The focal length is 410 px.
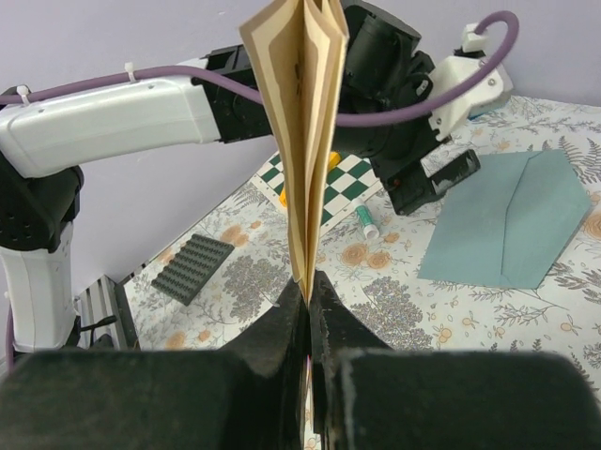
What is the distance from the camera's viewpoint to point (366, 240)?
0.568 metres

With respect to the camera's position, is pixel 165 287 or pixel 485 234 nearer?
pixel 485 234

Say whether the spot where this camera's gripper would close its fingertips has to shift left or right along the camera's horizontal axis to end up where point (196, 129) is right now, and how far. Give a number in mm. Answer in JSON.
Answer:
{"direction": "left", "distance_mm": 88}

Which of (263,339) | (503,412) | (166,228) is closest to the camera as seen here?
(503,412)

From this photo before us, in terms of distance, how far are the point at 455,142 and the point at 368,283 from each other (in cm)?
27.7

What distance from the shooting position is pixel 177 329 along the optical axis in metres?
0.635

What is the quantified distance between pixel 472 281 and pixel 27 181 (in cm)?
45.1

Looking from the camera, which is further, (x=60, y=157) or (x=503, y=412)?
(x=60, y=157)

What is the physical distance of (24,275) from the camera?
43.9 centimetres

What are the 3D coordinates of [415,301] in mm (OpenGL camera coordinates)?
(132, -88, -460)

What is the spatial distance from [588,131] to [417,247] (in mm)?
265

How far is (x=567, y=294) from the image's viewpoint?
0.381 meters

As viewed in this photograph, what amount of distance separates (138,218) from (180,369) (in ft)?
2.985

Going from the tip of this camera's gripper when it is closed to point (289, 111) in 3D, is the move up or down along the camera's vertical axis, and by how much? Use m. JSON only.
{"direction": "up", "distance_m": 0.049}

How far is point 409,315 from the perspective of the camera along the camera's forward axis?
1.480 ft

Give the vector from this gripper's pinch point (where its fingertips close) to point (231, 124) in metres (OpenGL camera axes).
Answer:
(-0.059, 0.101, -0.180)

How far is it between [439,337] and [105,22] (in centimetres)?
74.0

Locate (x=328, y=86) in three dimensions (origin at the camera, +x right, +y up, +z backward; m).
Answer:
(0.006, 0.031, -0.092)

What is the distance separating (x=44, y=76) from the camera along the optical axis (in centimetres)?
70.3

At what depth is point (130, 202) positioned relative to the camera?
2.808 feet

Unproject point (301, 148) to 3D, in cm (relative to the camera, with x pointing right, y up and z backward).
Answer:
(0.0, 2.0, -10.8)

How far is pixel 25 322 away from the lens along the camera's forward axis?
0.488 meters

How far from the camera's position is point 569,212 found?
440mm

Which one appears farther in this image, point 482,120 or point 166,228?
point 166,228

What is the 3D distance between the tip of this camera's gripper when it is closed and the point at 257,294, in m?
0.464

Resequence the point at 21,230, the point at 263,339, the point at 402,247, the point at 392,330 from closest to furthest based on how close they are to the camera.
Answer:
the point at 263,339, the point at 21,230, the point at 392,330, the point at 402,247

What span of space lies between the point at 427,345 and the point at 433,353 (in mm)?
417
